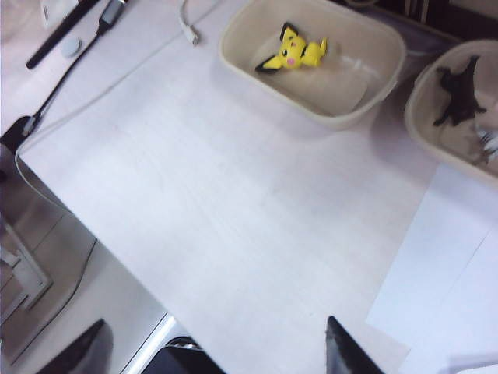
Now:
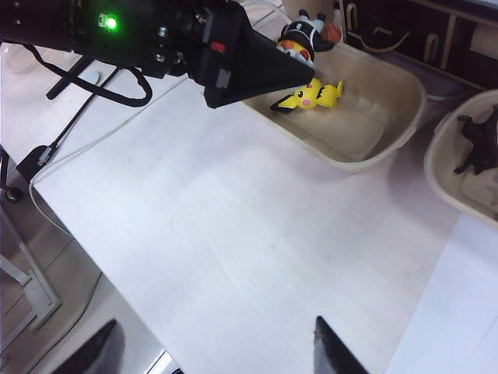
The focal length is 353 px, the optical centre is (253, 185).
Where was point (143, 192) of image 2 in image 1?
[131, 158]
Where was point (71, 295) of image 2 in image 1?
[62, 274]
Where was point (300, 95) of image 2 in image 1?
[285, 54]
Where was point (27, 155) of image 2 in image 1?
[11, 126]
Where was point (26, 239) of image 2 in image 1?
[12, 221]
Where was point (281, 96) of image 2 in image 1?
[266, 56]
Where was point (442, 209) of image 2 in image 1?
[422, 160]
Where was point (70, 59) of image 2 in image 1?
[48, 28]
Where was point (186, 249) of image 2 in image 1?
[177, 210]
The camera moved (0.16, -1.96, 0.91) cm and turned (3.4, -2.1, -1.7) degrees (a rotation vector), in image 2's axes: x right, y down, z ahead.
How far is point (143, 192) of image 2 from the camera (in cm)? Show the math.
Match in image 1: (131, 158)
Lens distortion: small
With the camera's turn undone = (131, 158) rotated by (-3.4, 2.1, 1.7) degrees = (146, 176)
Shift in y = 176 - 192 = -16 px
Pixels from centre = 176 - 185 = -9 px
Depth = (focal length * move down - pixels from centre * move ahead) / shift = (353 * (-1.96) - (-9) * 0.91) / (-16) = (-691.88 - (-8.19)) / (-16) = -683.69 / (-16) = 42.7 cm
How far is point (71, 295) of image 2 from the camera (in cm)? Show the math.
Match in image 1: (62, 274)
Lens distortion: small
With the camera's turn undone = (62, 274) rotated by (-3.4, 2.1, 1.7) degrees = (73, 289)
Shift in y = 289 - 295 = -6 px, too small to triangulate
Depth by eye ~ 134.2 cm
